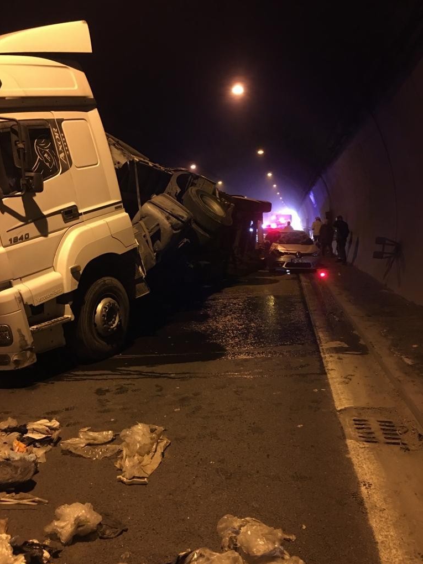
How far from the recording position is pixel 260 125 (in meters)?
15.5

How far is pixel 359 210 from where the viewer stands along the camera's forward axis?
15.7m

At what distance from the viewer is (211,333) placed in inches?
301

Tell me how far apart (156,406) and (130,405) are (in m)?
0.30

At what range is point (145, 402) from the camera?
4.88 metres

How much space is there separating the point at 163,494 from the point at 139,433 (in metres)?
0.74

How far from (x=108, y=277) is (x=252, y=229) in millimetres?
10167

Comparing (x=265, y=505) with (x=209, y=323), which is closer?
(x=265, y=505)

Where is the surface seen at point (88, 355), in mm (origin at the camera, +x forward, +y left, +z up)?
(6097, 1673, -998)

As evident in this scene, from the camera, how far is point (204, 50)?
28.9ft

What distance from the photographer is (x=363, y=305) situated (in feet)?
30.4

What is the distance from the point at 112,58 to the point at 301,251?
9.64 m

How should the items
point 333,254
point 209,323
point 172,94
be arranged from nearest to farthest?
1. point 209,323
2. point 172,94
3. point 333,254

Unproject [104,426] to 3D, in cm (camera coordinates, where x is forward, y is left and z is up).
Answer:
(436, 105, -140)

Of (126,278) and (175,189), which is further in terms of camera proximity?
(175,189)

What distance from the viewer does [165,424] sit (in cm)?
437

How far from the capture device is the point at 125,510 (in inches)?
123

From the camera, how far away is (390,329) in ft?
23.7

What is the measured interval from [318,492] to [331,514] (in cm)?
24

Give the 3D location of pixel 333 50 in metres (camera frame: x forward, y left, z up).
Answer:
(8.20, -2.23, 4.24)

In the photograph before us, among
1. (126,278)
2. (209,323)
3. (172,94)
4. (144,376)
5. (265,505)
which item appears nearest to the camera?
(265,505)

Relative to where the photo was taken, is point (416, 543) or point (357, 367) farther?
point (357, 367)

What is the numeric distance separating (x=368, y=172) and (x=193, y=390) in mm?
10560
